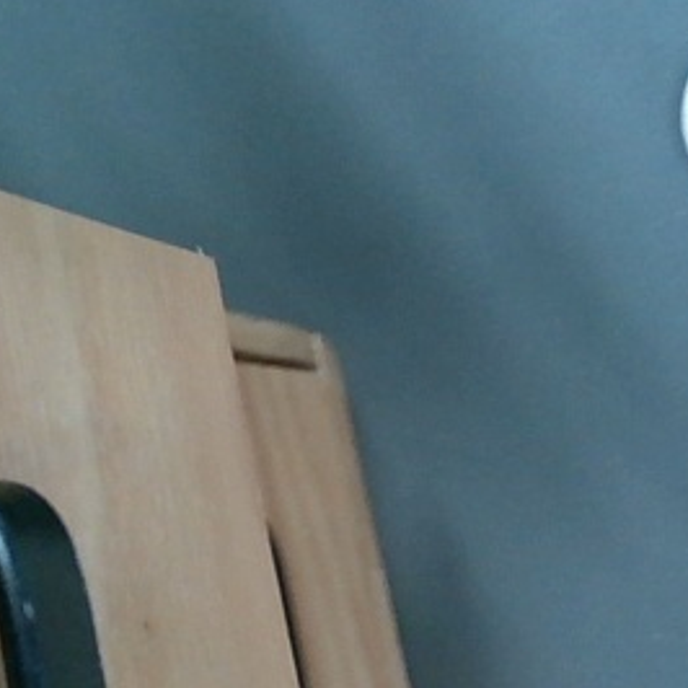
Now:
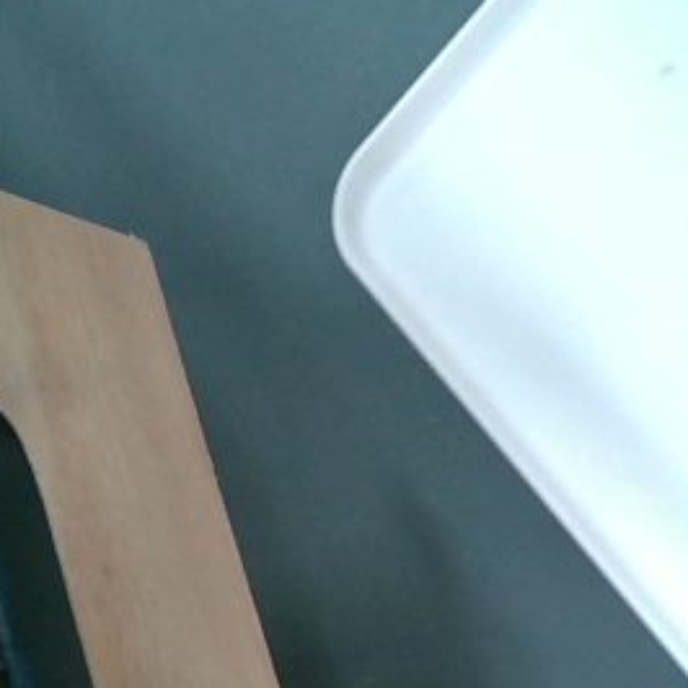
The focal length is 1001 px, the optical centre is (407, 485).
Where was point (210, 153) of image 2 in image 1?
[522, 19]
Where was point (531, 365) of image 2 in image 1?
out of view
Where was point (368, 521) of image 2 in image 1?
[680, 460]
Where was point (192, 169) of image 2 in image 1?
[497, 36]
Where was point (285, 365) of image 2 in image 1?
[593, 273]
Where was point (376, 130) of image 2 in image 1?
out of view
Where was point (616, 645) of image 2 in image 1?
out of view
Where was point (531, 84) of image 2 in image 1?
out of view
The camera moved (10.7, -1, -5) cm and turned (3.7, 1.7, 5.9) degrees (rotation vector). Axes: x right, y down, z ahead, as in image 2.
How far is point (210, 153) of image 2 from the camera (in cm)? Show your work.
Same point in image 1: (522, 19)
Lens distortion: small
Corrected for the turn = (522, 19) rotated by (-3.7, -1.7, -5.9) degrees = (446, 89)
Disparity in x = 446 − 210 = 236 px
Pixels from centre = 446 − 407 = 39 px
Depth = (focal length × move right − pixels from centre × move ahead) ÷ disparity = (1001 × 10.7 − 39 × (-5)) ÷ 236 = (10710.7 − (-195)) ÷ 236 = 10905.7 ÷ 236 = 46.2 cm
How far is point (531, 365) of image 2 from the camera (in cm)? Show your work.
Same point in image 1: out of view, so can't triangulate
Estimated depth ≈ 39.1 cm
